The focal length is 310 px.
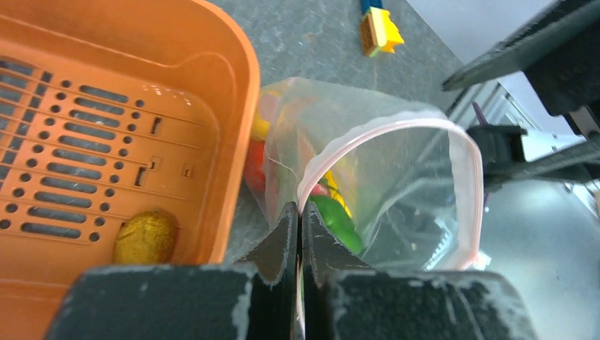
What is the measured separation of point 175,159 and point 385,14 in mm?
432

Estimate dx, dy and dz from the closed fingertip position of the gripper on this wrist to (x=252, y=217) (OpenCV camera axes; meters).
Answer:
(-0.066, 0.042, 0.245)

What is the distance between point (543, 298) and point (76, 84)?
77.6cm

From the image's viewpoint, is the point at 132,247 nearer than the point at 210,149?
Yes

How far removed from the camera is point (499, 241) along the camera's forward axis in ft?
1.750

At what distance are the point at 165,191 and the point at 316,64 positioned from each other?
303 millimetres

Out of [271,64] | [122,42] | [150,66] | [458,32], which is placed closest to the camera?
[122,42]

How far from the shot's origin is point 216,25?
0.268 m

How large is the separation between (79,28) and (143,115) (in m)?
0.102

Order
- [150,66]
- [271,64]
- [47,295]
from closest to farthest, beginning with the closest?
[47,295] < [150,66] < [271,64]

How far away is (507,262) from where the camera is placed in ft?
1.728

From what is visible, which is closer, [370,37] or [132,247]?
[132,247]

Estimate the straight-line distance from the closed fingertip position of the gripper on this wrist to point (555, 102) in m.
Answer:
0.183

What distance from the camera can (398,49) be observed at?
22.54 inches

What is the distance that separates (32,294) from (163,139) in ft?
0.616

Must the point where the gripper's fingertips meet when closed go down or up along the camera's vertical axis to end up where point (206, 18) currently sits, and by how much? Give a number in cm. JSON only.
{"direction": "up", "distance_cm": 15.2}

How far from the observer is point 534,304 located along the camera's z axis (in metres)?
0.523

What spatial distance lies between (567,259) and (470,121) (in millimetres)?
324

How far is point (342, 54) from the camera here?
1.706ft

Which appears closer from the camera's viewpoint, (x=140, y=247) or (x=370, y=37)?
(x=140, y=247)

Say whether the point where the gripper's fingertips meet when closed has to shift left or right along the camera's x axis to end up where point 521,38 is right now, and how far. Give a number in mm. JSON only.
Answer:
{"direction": "right", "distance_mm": 115}

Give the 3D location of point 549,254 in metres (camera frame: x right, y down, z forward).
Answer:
(0.460, 0.158, 0.569)

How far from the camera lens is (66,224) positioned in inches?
12.13

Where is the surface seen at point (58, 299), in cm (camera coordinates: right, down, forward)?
(-22.0, 11.4, 26.9)

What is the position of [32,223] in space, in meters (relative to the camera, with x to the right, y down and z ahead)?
(-0.271, 0.052, 0.300)

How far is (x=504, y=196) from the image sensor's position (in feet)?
1.859

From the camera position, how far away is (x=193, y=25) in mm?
278
